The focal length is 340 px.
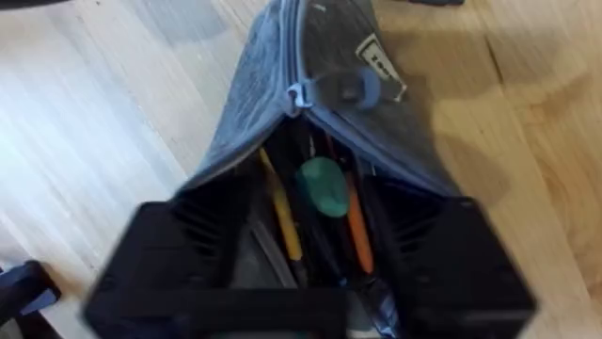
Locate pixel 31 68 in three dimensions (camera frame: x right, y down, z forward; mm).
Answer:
(-211, -74, 265)

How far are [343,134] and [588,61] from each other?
0.163 metres

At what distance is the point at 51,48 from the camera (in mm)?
258

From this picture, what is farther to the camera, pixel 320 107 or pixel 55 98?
pixel 55 98

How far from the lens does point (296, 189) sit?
208 millimetres

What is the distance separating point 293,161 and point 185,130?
0.330ft

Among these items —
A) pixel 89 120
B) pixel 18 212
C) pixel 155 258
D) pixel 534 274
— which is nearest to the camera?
pixel 155 258

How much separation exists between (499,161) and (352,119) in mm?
122

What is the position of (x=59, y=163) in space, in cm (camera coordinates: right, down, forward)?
(-20.1, -0.1, 28.2)

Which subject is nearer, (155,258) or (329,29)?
(155,258)

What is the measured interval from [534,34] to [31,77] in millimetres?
356

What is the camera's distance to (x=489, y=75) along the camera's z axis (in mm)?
217

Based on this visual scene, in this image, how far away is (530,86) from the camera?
0.215 meters

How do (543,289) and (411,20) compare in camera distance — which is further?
(543,289)

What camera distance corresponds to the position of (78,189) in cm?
28.5

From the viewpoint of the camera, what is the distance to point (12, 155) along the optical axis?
0.287 meters

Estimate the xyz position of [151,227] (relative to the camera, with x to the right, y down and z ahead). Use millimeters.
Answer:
(-70, 29, 158)

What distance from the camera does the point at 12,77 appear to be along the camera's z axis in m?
0.269

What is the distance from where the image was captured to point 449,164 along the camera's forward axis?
234 millimetres

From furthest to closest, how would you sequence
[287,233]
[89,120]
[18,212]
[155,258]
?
[18,212] → [89,120] → [287,233] → [155,258]

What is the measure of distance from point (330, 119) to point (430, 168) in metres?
0.058

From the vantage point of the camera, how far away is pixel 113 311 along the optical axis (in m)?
0.119
